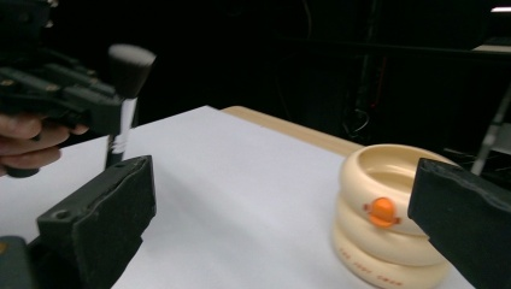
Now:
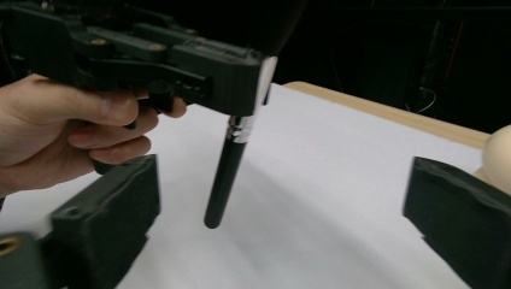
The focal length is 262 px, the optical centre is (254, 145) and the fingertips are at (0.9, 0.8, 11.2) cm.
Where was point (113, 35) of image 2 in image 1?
[22, 76]
